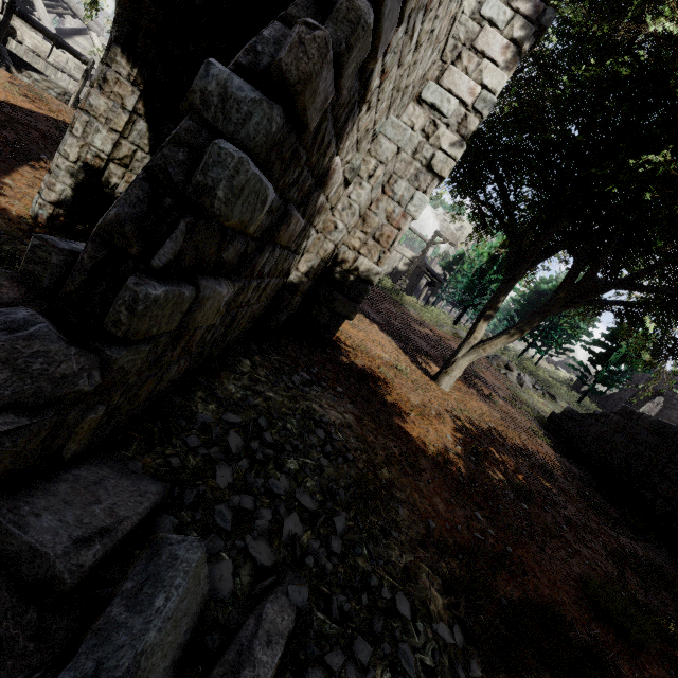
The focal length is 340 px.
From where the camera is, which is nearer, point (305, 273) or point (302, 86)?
point (302, 86)

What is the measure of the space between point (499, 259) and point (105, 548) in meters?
30.6

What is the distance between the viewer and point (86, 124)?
4711 mm

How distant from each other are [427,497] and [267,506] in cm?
241

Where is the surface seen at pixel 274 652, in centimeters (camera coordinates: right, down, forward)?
(-36, 178, 192)

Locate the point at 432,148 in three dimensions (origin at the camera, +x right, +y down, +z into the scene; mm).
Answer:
(1804, -3659, 6523)

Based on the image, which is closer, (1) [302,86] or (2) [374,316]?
(1) [302,86]

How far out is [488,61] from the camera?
6195 millimetres

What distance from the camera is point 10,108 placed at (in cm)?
739

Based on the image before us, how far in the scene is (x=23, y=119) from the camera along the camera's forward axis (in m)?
7.45

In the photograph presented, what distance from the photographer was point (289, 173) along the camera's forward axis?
282 centimetres

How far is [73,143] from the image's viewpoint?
4742 millimetres

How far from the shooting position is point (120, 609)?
60.2 inches

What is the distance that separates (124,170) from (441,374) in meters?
8.03

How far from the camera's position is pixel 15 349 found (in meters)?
1.45

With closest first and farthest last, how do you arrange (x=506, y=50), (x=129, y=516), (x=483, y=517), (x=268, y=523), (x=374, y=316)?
(x=129, y=516), (x=268, y=523), (x=483, y=517), (x=506, y=50), (x=374, y=316)

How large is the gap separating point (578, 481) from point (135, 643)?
10867mm

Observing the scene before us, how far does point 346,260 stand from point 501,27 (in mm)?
4955

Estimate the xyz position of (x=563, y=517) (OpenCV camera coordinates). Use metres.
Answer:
(4.17, 3.33, 6.32)

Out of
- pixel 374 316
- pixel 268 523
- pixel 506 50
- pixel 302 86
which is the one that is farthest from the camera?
pixel 374 316

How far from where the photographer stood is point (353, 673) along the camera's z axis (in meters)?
2.16

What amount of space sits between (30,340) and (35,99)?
11261 millimetres

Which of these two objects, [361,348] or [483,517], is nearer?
[483,517]
